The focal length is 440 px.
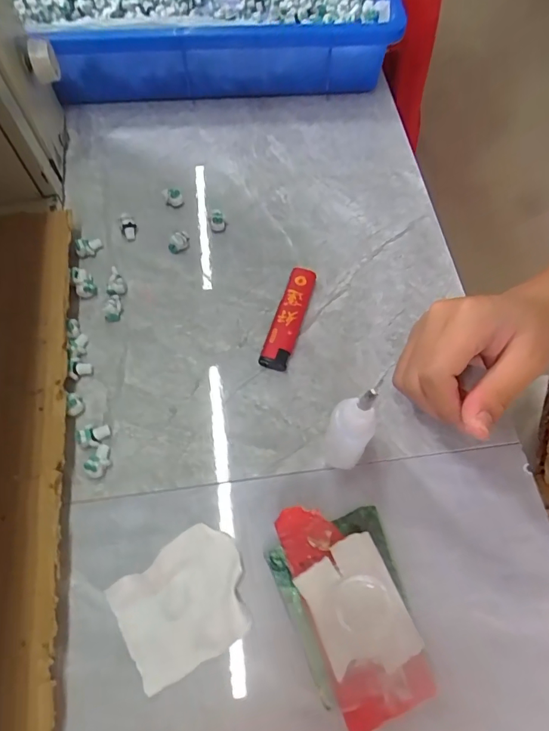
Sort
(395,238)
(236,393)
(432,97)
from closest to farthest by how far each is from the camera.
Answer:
(236,393), (395,238), (432,97)

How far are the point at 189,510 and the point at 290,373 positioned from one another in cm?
10.6

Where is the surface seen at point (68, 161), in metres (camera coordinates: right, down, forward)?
(-0.173, -0.172, 0.373)

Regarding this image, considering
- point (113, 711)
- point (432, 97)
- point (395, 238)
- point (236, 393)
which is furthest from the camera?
point (432, 97)

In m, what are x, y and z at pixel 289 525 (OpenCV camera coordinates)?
(0.008, 0.091, 0.252)

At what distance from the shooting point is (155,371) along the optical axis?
29.6 cm

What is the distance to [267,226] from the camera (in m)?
0.350

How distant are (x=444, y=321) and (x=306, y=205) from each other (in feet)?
0.554

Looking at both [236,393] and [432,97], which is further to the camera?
[432,97]

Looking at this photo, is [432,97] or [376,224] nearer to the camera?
[376,224]

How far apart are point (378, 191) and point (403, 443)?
0.214 m

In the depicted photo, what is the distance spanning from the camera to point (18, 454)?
0.260 metres

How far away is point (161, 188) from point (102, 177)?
51mm

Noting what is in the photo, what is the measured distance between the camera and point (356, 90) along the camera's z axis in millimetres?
418

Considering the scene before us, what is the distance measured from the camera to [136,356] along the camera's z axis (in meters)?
0.300

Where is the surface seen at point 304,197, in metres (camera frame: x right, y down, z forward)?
(0.024, -0.136, 0.361)

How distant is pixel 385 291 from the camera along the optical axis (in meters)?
0.325

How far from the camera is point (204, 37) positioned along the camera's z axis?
35.0 centimetres

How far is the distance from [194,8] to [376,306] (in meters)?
0.397

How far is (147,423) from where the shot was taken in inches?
11.08

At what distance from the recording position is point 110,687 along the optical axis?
22.5 centimetres

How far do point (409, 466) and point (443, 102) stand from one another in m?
1.377

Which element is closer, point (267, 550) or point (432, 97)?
point (267, 550)
